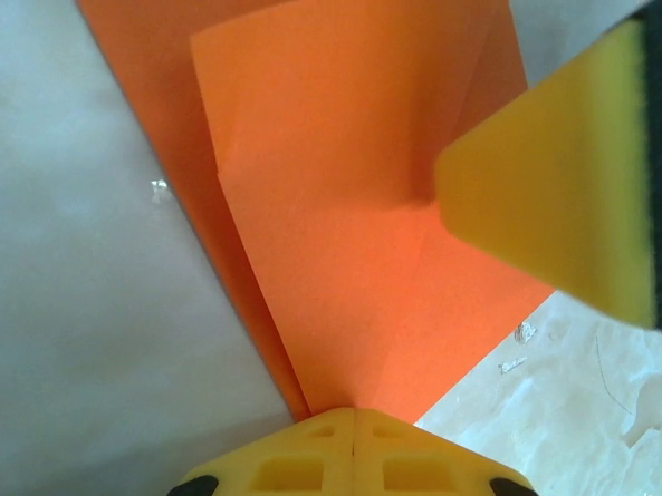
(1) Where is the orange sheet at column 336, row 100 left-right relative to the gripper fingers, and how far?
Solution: Left by 0.004 metres
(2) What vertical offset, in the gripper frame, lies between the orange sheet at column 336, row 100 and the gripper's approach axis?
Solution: Up by 0.064 metres
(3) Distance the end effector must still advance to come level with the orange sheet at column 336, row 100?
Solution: 0.022 metres
